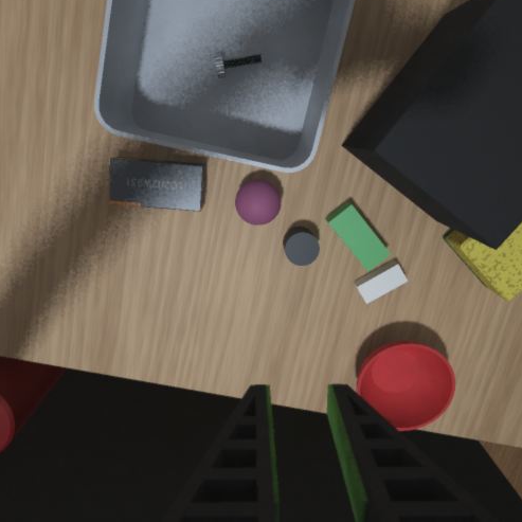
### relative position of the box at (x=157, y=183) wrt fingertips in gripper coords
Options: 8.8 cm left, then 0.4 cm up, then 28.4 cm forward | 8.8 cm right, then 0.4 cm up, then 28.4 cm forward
8.8 cm left, then 0.4 cm up, then 28.4 cm forward

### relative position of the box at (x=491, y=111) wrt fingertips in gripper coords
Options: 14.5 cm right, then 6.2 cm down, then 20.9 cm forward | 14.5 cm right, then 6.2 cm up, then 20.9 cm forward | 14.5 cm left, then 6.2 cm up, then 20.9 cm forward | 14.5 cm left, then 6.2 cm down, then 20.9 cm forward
14.5 cm right, then 6.2 cm up, then 20.9 cm forward

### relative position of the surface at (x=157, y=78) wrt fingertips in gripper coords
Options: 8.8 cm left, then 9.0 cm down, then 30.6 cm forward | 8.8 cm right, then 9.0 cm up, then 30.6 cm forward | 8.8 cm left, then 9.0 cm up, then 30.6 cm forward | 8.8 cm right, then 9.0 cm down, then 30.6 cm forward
8.8 cm left, then 9.0 cm up, then 30.6 cm forward

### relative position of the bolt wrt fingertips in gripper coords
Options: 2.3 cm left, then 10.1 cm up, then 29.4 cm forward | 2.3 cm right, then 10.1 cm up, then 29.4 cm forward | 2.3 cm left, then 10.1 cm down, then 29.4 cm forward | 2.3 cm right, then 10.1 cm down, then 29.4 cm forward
2.3 cm left, then 10.1 cm up, then 29.4 cm forward

